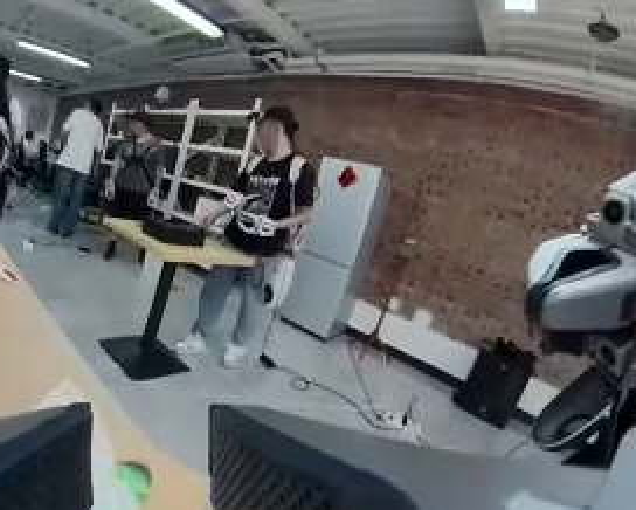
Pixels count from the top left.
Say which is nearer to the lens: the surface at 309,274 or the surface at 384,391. surface at 384,391
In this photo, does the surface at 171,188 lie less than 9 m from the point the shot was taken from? Yes.
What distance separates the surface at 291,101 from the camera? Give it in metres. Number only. 3.94
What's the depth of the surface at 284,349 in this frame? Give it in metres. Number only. 2.70
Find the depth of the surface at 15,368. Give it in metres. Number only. 0.33
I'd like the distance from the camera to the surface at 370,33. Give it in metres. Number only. 3.38
